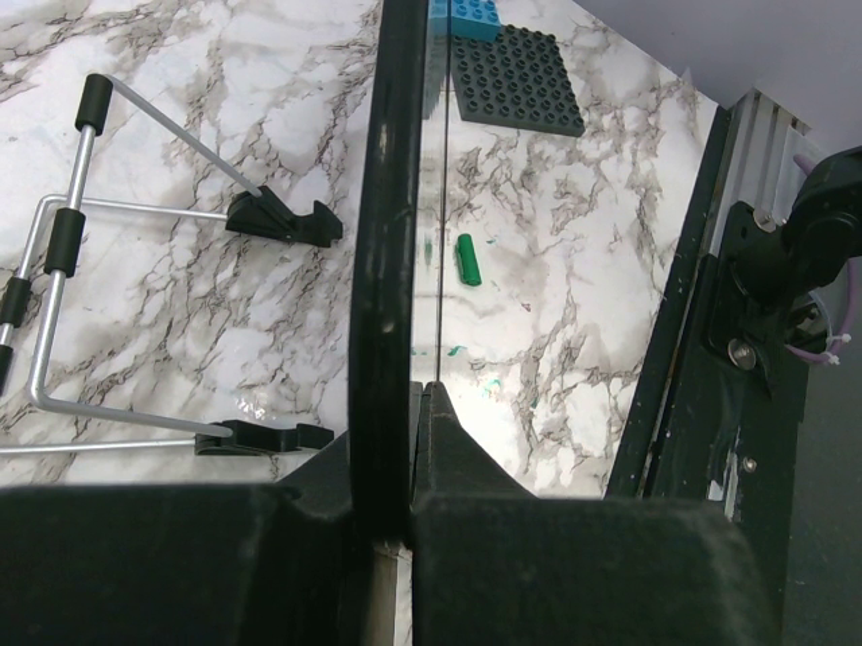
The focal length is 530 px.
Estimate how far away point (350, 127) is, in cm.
42.2
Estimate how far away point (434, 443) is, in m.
0.100
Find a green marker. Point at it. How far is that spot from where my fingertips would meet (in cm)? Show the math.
Where the fingertips would meet: at (411, 396), depth ≈ 14.9 cm
Green marker: at (468, 265), depth ≈ 39.7 cm
Ahead = object depth − fingertip depth = 39.7 − 14.9 = 24.8 cm
Right of the fingertips ≈ 3.1 cm
Down from the fingertips ≈ -6.7 cm
Straight-line distance = √(ahead² + right² + down²) = √(24.8² + 3.1² + (-6.7)²) = 25.9 cm
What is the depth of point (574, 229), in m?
0.463
